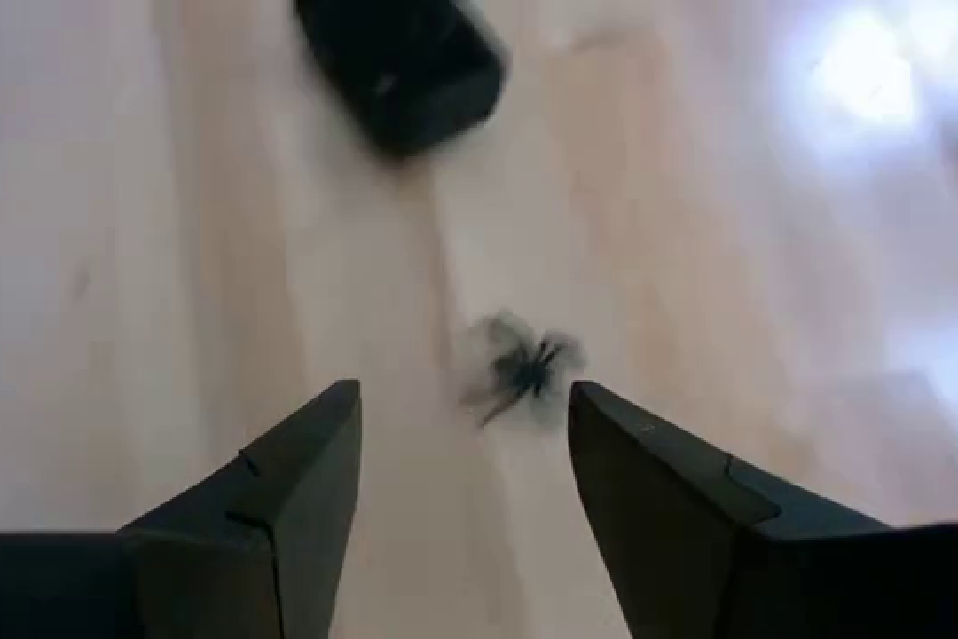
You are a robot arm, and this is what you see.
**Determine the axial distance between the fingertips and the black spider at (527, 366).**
In the gripper's forward direction, the gap from the tips to the black spider at (527, 366) measures 4.5cm.

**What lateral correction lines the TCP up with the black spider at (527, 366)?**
The lateral offset of the black spider at (527, 366) from the gripper fingertips is 1.7cm to the right.

